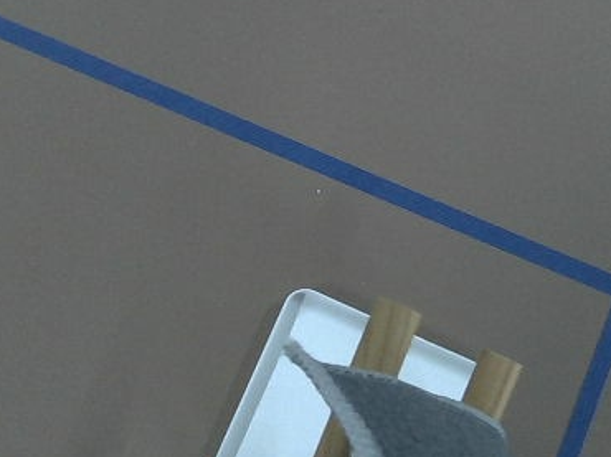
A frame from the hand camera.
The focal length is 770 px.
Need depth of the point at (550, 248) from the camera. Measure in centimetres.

37.1 centimetres

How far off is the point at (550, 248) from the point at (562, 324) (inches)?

1.5 inches

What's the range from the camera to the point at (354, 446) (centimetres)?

15.7 centimetres

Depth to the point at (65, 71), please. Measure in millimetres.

377 millimetres

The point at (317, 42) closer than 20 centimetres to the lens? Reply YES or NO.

NO

